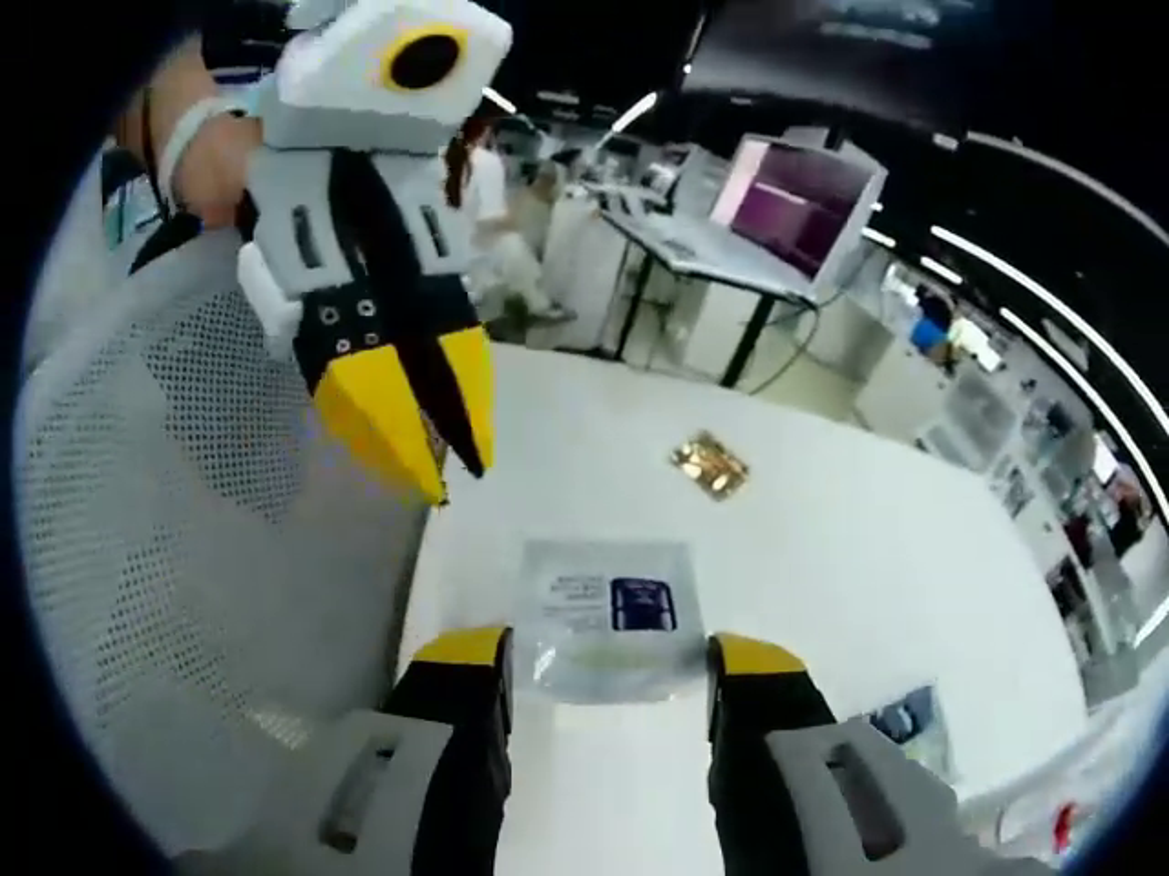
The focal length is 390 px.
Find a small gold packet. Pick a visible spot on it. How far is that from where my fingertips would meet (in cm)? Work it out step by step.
Where the fingertips would meet: pixel (640, 613), depth ≈ 12.8 cm
Small gold packet: pixel (704, 460), depth ≈ 34.1 cm
Forward = object depth - fingertip depth = 34.1 - 12.8 = 21.3 cm
Right of the fingertips ≈ 7.5 cm
Down from the fingertips ≈ -5.1 cm
Total distance = sqrt(forward^2 + right^2 + down^2) = sqrt(21.3^2 + 7.5^2 + (-5.1)^2) = 23.2 cm
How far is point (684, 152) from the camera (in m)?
1.01
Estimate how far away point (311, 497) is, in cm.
19.6
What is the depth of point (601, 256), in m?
1.52
